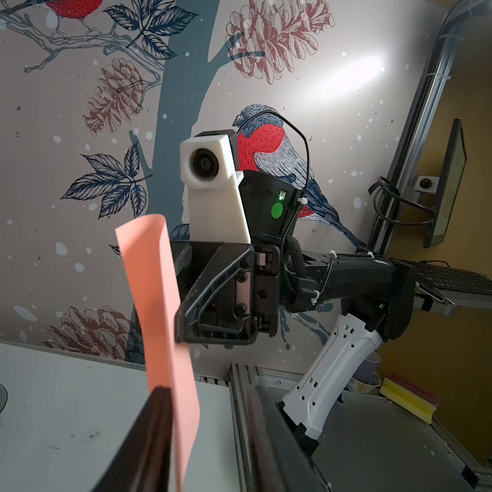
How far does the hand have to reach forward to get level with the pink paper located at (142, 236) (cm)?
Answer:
Estimated 4 cm.
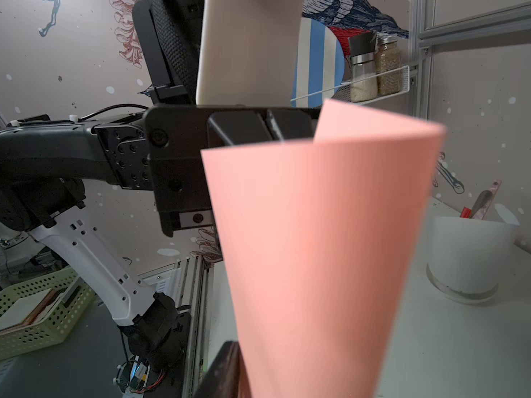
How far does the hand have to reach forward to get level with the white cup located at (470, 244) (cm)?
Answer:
Estimated 27 cm.
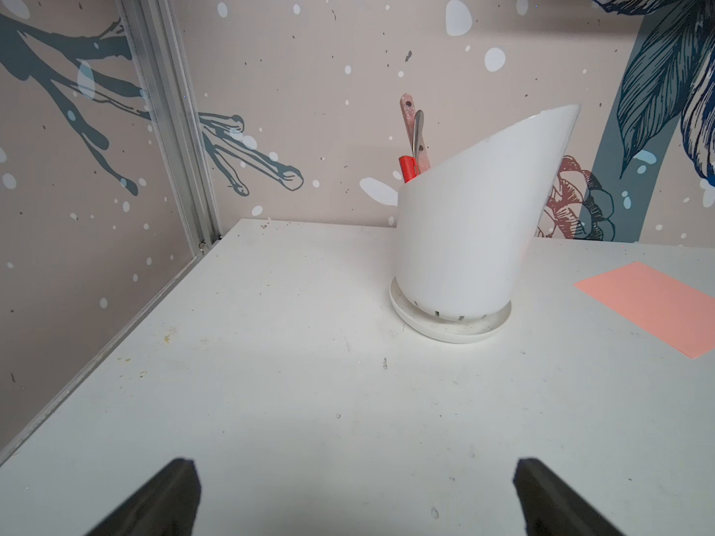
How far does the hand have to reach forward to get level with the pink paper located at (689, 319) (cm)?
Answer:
Estimated 21 cm.
